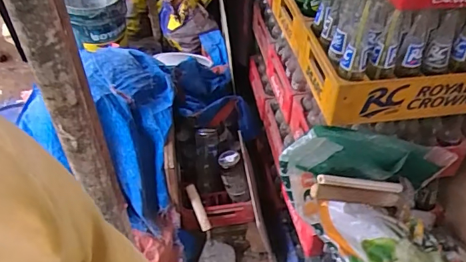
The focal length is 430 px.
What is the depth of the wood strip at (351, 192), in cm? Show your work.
Opposite edges: (312, 185), (401, 195)
Actual size ≈ 22.4 cm
Size in pixels = √((401 - 312)² + (195 - 185)²) = 90 px
Depth = focal length · actual size / size in pixels = 430 · 22.4 / 90 = 107.0 cm
